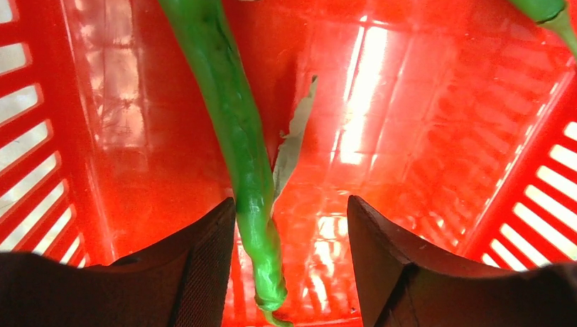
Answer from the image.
> How far from the camera would you say the point at (501,211) is? Tell me briefly.
Close to 8.0 inches.
> From this vantage point, how far off is the point at (299,131)? Tell me briefly.
The depth is 6.2 inches.
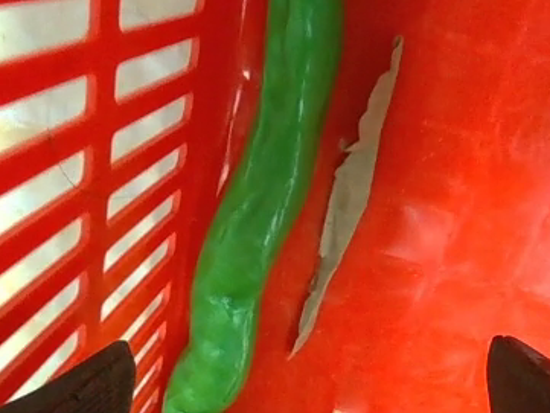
> How far from the camera would you say the point at (185,201) is? Tell me briefly.
Close to 7.7 inches.
> From this vantage point, how far off is the point at (67,206)? Tell me briefly.
The depth is 5.2 inches.
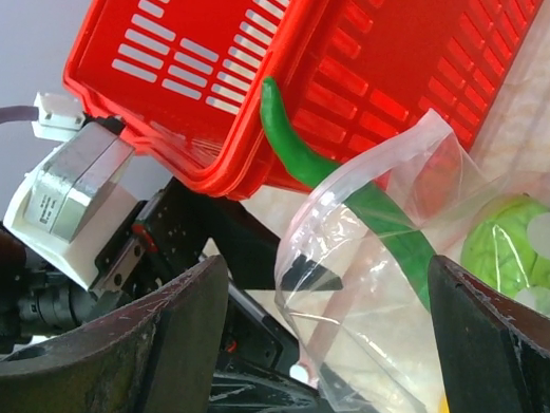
> How far from the camera would you say the point at (541,146) is? Tell me briefly.
Close to 13.2 inches.
> From this vantage point, how far off is the point at (456,351)? Tell me briefly.
The depth is 4.3 inches.
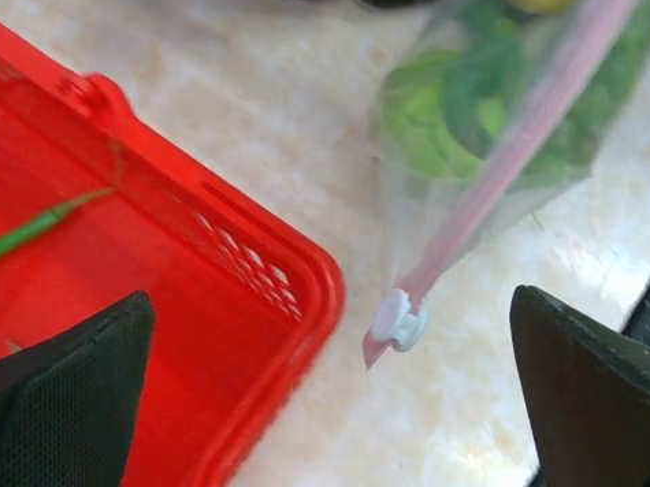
> How far from the camera would you say the point at (111,208) is? Tell me briefly.
Close to 19.6 inches.
> From this vantage point, how far off is the point at (97,267)? Tell me briefly.
The depth is 19.2 inches.
